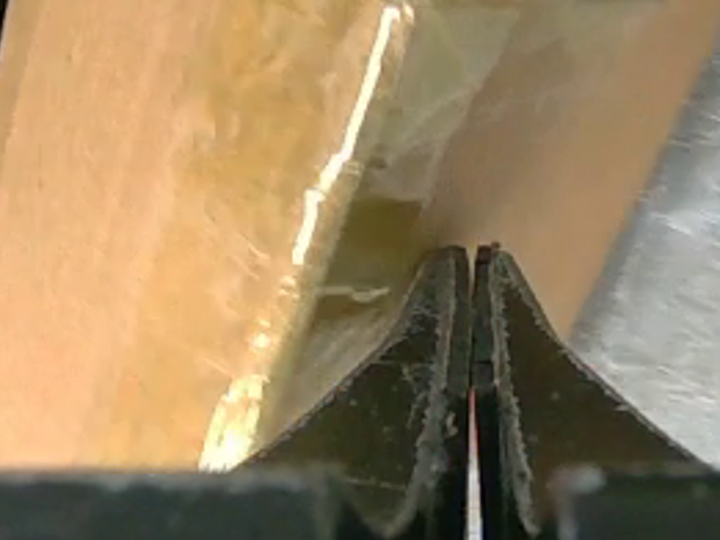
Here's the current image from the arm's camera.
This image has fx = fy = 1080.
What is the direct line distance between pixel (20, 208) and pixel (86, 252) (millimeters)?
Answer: Around 14 mm
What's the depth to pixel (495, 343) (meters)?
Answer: Around 0.110 m
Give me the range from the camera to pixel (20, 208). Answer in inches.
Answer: Around 6.0 in
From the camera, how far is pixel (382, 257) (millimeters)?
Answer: Around 132 mm
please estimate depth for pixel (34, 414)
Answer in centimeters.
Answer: Around 16.2 cm
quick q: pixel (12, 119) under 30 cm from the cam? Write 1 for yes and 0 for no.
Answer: 1
